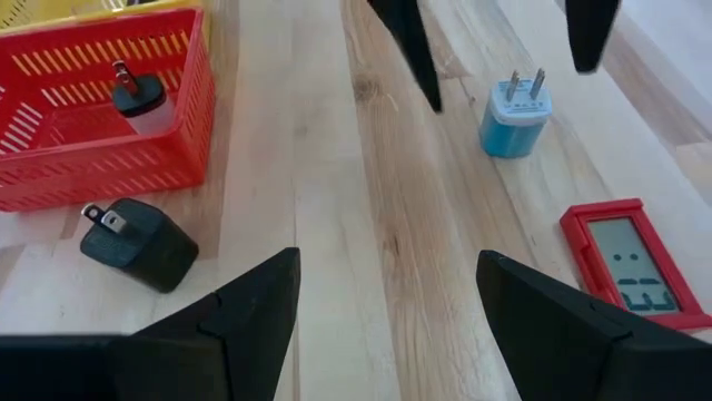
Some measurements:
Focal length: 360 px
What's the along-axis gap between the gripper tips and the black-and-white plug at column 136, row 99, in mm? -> 131 millimeters or so.
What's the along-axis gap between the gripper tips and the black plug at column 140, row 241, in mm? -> 51 millimeters or so.
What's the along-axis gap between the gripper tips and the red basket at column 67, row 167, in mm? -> 93 millimeters or so.
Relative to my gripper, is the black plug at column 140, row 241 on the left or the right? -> Pretty sure it's left.
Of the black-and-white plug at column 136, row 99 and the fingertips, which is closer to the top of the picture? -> The black-and-white plug at column 136, row 99 is closer to the top edge than the fingertips.
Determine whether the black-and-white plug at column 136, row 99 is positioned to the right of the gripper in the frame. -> no
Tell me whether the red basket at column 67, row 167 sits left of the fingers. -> yes
